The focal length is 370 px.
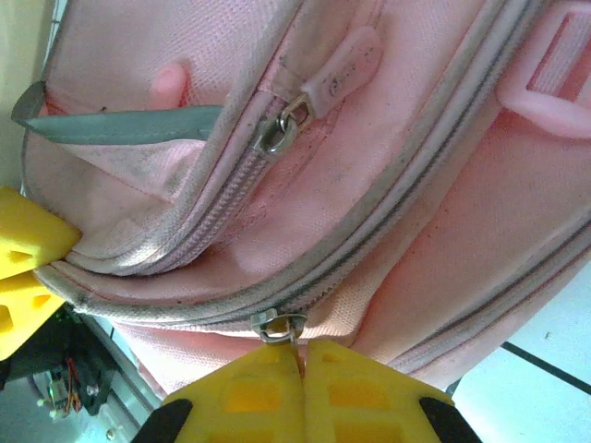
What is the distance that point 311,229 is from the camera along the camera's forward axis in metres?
0.10

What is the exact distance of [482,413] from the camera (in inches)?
7.14

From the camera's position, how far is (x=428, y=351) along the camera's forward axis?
0.391ft

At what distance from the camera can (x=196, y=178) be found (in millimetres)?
95

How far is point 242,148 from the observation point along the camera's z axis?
0.10 metres

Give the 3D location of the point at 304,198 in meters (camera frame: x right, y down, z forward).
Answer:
(0.003, -0.008, 0.108)

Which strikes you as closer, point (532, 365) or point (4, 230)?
point (4, 230)

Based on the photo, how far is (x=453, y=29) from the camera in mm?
97

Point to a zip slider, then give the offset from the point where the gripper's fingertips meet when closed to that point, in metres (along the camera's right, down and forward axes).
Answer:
(277, 325), offset (-0.007, -0.008, 0.004)

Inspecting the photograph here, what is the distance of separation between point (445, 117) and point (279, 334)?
73 millimetres

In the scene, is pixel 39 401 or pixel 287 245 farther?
pixel 39 401

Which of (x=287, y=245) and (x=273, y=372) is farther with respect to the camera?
(x=287, y=245)

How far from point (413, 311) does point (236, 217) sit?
6.2 centimetres

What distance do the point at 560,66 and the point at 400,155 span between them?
0.160 ft

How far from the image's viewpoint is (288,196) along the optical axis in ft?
0.36

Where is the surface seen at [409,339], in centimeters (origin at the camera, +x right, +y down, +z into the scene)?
(3.6, 3.6, 11.4)

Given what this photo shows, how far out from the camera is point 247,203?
107 millimetres

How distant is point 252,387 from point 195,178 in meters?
0.05
